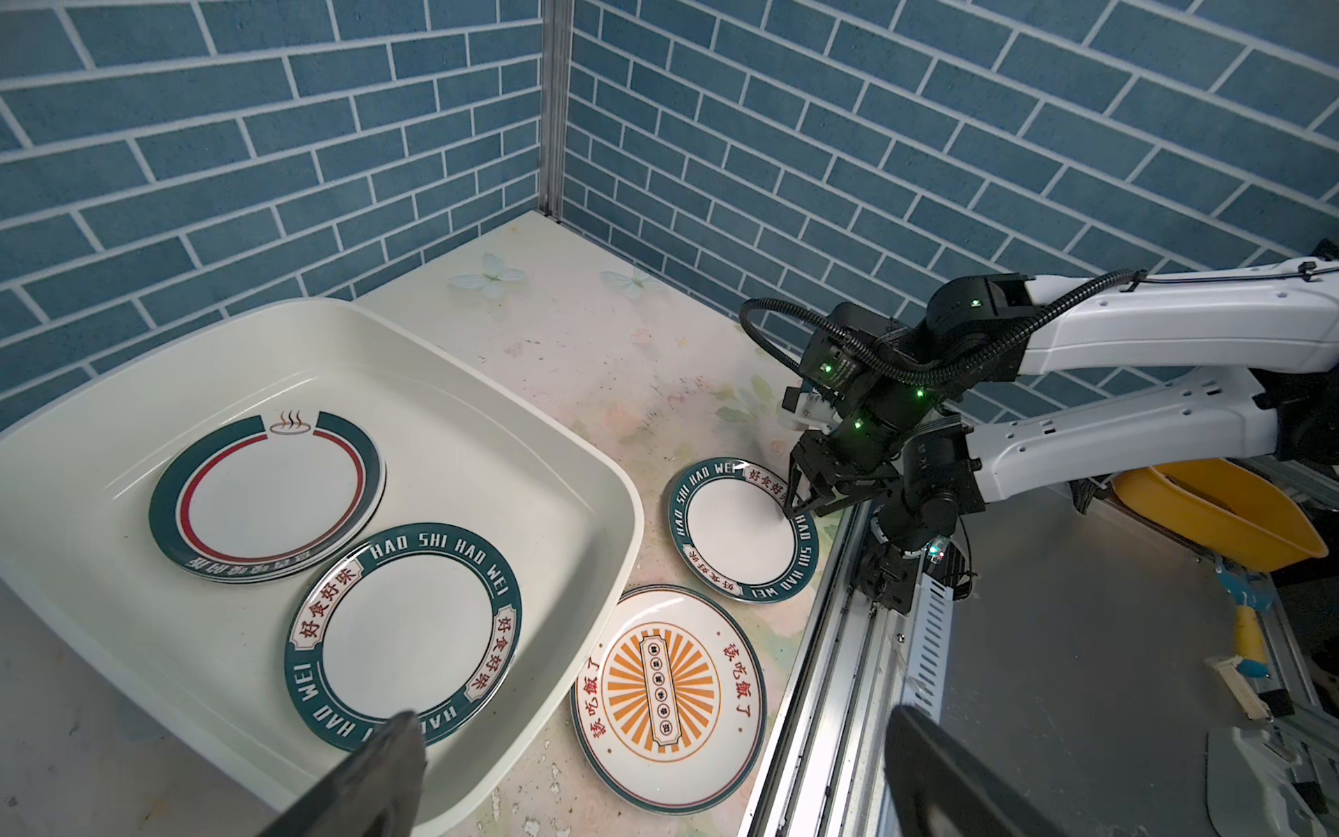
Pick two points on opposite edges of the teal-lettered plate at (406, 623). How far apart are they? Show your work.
Real size ~ 17.7 cm
Edges: (330, 567), (475, 712)
Size in the image = sqrt((475 - 330)**2 + (712 - 567)**2) = 205 px
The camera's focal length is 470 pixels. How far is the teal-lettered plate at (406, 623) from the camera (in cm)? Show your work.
Depth = focal length * real size / size in the image = 470 * 17.7 / 205 = 40.6 cm
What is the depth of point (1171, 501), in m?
0.689
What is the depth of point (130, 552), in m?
0.401
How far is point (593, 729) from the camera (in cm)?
39.8
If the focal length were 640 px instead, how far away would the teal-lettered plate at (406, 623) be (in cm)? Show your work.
Depth = focal length * real size / size in the image = 640 * 17.7 / 205 = 55.3 cm
